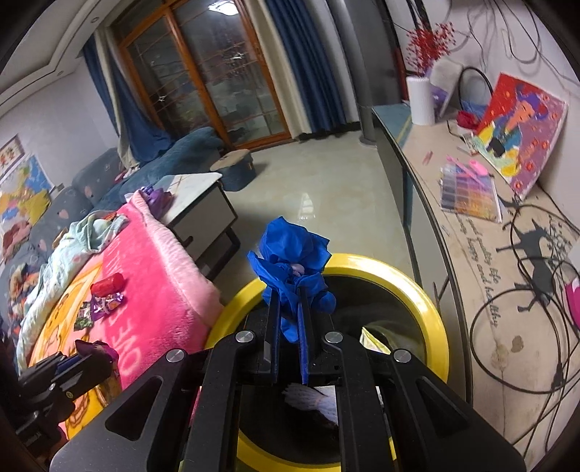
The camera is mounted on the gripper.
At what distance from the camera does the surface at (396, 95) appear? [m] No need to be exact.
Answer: 1.3 meters.
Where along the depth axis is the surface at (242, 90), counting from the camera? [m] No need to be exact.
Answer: 2.0 meters.
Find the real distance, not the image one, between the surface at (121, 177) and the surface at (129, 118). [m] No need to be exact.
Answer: 0.7 meters.
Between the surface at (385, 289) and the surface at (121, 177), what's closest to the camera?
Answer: The surface at (385, 289).
